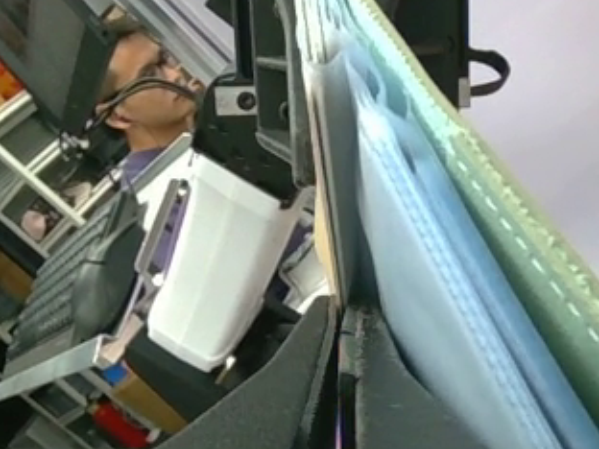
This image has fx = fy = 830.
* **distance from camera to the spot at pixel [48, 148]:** 427 centimeters
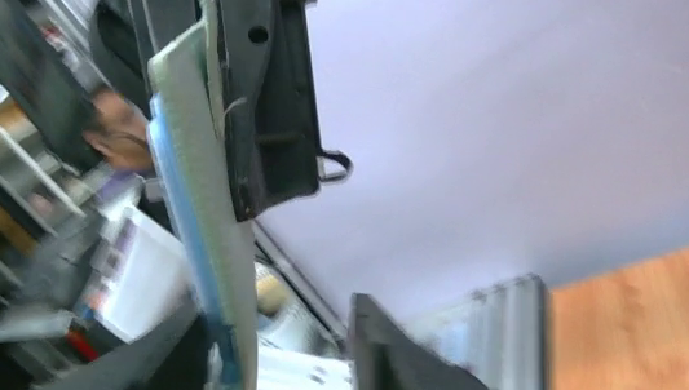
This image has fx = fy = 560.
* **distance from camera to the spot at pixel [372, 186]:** 72 centimeters
